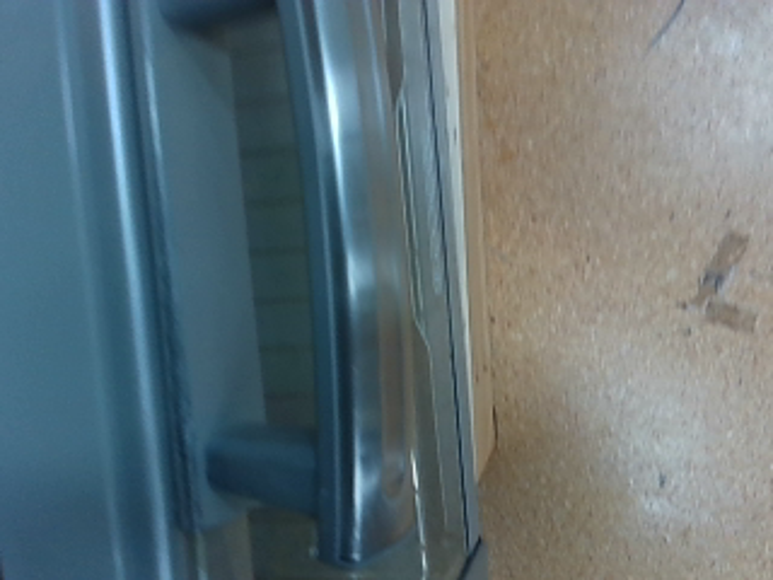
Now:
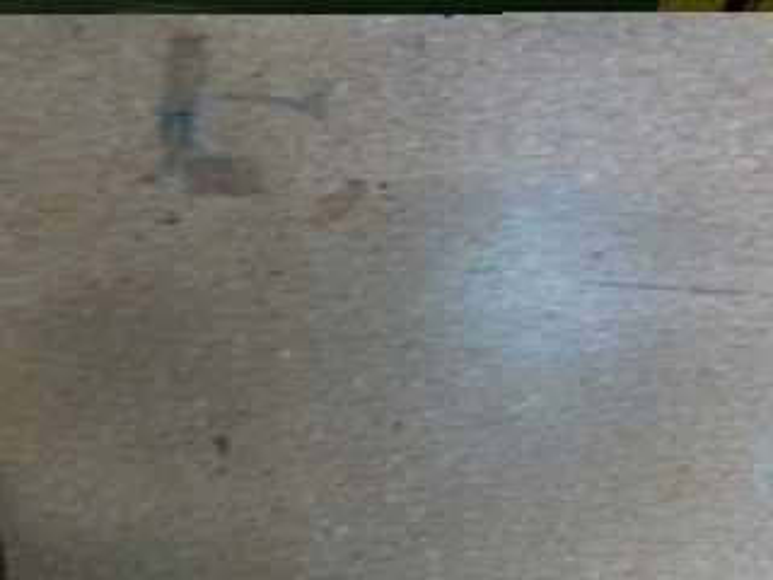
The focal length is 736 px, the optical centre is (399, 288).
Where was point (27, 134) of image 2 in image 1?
[617, 261]
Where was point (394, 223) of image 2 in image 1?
out of view
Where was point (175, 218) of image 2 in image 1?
[688, 332]
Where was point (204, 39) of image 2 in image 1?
[747, 239]
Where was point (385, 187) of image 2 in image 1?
out of view
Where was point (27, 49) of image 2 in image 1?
[638, 217]
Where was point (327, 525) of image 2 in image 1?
[712, 558]
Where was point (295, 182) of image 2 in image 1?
out of view
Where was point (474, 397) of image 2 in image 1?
out of view
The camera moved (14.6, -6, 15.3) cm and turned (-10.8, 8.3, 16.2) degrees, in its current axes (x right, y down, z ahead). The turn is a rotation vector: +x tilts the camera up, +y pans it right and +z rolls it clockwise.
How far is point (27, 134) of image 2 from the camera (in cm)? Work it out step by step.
In image 1: (617, 261)
Lens distortion: small
Corrected for the turn = (617, 261) rotated by (10.8, -8.3, -16.2) degrees = (476, 78)
Disparity in x = 476 - 27 = 449 px
Pixels from centre = 476 - 399 = 77 px
Depth = (focal length * move right - pixels from centre * move ahead) / disparity = (736 * 14.6 - 77 * 15.3) / 449 = (10745.6 - 1178.1) / 449 = 9567.5 / 449 = 21.3 cm
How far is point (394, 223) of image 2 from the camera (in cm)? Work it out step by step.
In image 1: out of view, so can't triangulate
Depth ≈ 21.9 cm
